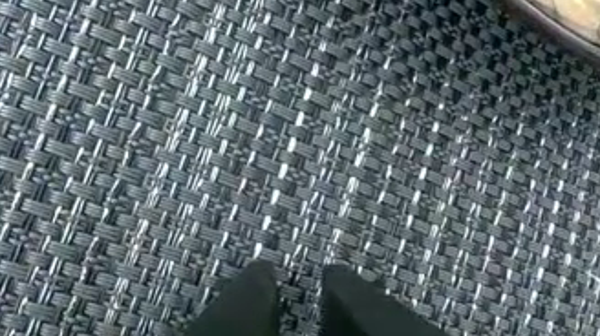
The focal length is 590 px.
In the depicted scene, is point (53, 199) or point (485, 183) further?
point (485, 183)

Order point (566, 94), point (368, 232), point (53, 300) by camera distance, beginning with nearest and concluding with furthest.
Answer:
point (53, 300)
point (368, 232)
point (566, 94)

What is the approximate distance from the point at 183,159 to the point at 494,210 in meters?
0.064

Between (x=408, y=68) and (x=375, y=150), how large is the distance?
0.69 inches

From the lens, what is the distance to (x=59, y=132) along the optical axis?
3.55 inches

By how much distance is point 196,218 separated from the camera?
3.84 inches

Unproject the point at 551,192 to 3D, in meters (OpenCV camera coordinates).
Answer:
(0.052, 0.005, 0.128)

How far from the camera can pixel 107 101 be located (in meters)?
0.093

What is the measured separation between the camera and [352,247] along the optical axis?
0.358ft

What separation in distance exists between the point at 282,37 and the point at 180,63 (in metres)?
0.019

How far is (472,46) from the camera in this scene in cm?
12.2

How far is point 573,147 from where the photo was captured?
13.1 centimetres

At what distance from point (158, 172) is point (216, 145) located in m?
0.011

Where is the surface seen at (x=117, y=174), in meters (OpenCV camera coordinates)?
(-0.029, 0.001, 0.093)

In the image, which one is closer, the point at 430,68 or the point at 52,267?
the point at 52,267

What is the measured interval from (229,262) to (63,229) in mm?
28

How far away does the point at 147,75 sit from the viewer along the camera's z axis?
9.6cm

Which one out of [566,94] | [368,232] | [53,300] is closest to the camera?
[53,300]

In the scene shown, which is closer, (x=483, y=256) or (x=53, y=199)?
(x=53, y=199)

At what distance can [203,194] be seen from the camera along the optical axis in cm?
9.8

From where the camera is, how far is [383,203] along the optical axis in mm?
112

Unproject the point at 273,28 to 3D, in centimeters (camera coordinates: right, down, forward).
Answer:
(-0.5, -2.5, 10.5)

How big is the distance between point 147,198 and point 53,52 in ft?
0.090
